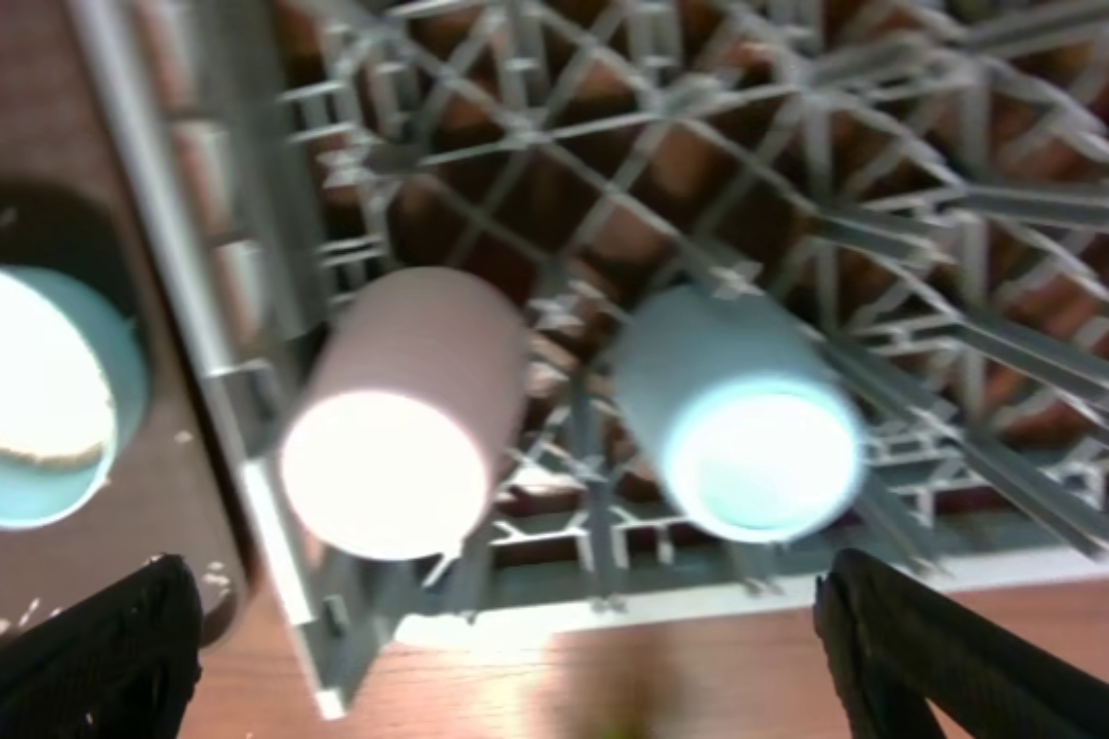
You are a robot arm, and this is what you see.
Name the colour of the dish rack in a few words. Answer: Grey and white
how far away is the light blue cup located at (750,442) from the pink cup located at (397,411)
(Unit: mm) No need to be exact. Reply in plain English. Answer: 98 mm or so.
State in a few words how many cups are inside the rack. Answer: Two cups
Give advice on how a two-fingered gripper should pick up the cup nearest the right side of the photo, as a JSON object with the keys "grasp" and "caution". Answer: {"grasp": "Pinch the cup by its wall near the open rim, with one finger inside and one outside, and close gently.", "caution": "Avoid catching the fingers on the rack's bars, and lift the cup clear of the rack before moving sideways."}
